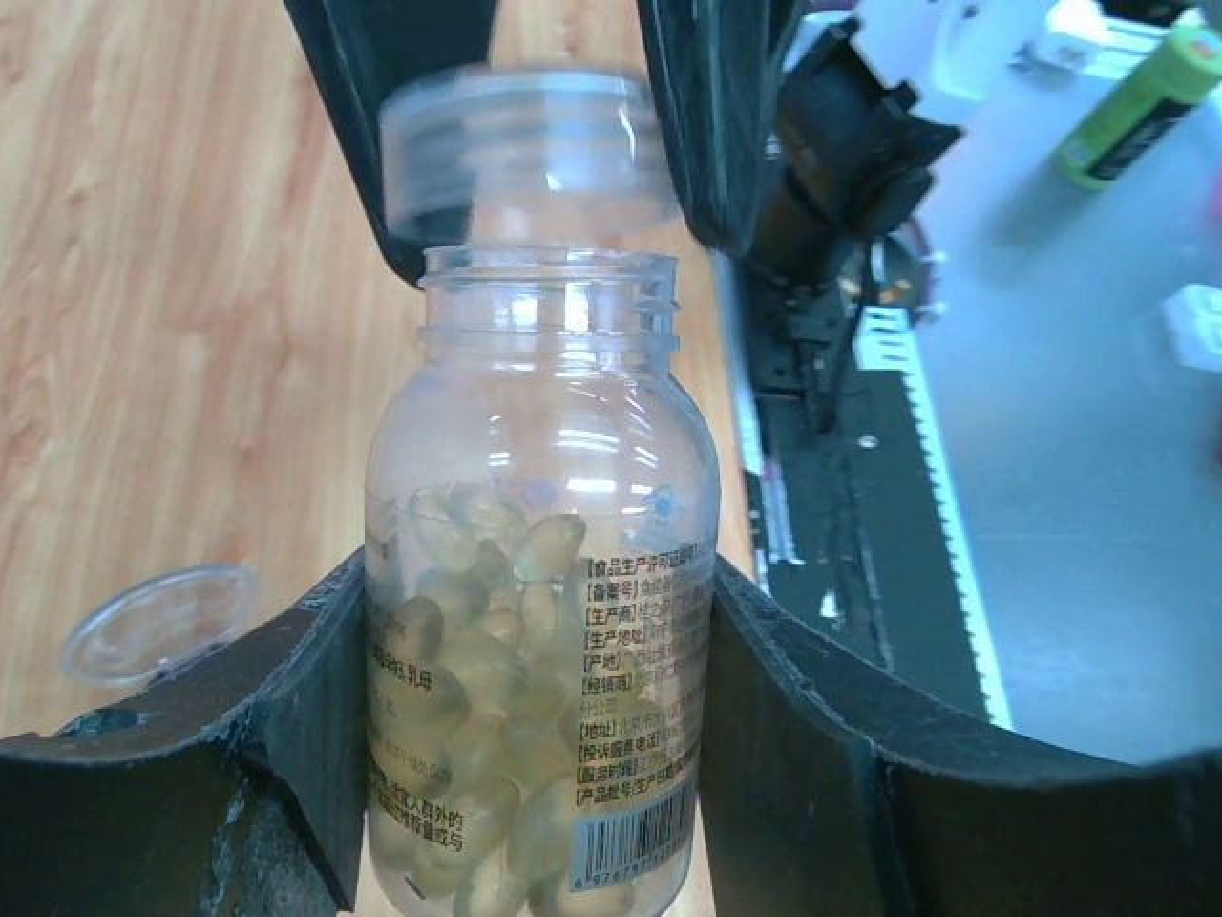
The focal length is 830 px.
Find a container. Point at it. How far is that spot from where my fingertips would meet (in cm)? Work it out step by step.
Where the fingertips would meet: pixel (539, 563), depth ≈ 14.9 cm
Container: pixel (541, 478), depth ≈ 9.8 cm
Ahead = object depth − fingertip depth = 9.8 − 14.9 = -5.1 cm
Right of the fingertips ≈ 0.1 cm
Down from the fingertips ≈ -1.6 cm
Total distance = √(ahead² + right² + down²) = √((-5.1)² + 0.1² + (-1.6)²) = 5.3 cm
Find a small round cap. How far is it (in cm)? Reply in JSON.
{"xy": [180, 612], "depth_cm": 36.6}
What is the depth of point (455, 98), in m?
0.095
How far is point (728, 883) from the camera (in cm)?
11.0
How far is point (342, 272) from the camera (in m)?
0.462
